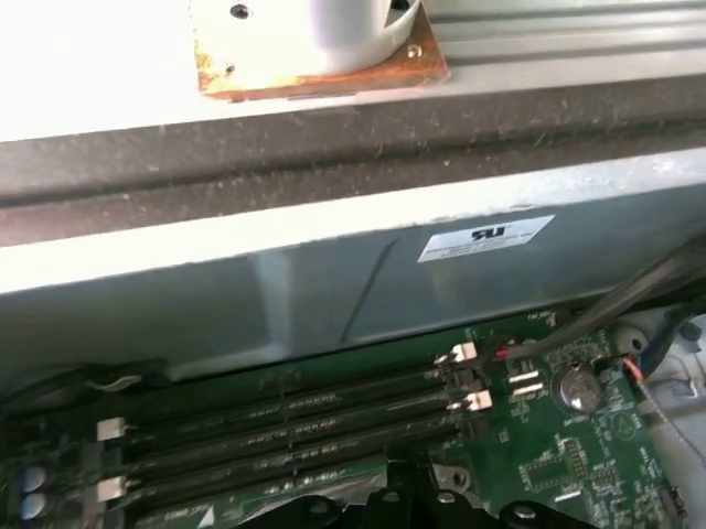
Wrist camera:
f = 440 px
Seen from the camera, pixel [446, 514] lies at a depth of 10.3 centimetres.
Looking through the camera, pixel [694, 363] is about 24.1 centimetres away.
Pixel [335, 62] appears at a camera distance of 25.9 centimetres.
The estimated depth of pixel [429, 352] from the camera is 20.2 centimetres.
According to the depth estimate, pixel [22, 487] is 16.1 centimetres from the camera.
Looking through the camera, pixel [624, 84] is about 6.6 centimetres away.
